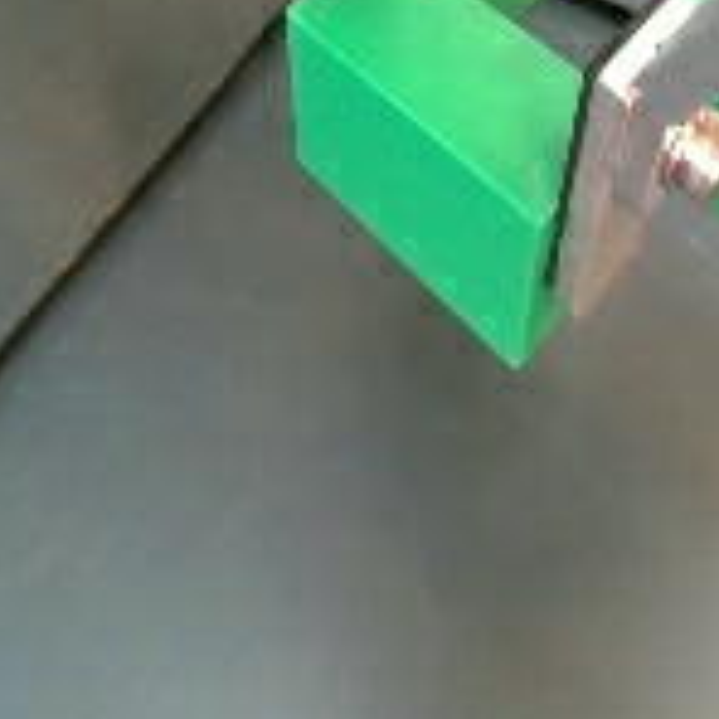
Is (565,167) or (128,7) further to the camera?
(128,7)

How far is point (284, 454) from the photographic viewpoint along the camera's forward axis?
0.746 ft

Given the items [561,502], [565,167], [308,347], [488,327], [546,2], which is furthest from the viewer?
[546,2]

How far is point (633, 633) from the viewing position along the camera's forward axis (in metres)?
0.200

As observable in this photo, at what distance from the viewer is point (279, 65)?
29.5 cm

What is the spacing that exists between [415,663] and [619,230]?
11.0 cm

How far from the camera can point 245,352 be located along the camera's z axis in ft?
0.796

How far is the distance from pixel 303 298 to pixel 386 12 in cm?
10.9

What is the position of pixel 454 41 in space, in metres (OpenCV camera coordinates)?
(0.019, -0.047, 0.145)

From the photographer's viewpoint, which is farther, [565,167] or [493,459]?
[493,459]

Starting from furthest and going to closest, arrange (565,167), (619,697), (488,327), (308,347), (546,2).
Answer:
(546,2) → (308,347) → (619,697) → (488,327) → (565,167)

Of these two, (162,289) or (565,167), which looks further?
(162,289)

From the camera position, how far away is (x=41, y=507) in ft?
0.739

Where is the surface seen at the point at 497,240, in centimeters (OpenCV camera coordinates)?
(2.5, -1.6, 13.3)

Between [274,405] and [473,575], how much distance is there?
7.0 cm

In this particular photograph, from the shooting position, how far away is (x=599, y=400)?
8.98 inches

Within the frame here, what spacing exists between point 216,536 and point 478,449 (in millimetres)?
77

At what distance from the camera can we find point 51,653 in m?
0.208

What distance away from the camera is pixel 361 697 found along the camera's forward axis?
0.652 ft

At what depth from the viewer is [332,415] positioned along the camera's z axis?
232 mm

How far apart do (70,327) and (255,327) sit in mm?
60

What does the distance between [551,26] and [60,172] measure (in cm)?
18.8

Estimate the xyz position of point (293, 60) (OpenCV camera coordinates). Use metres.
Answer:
(-0.014, -0.046, 0.156)
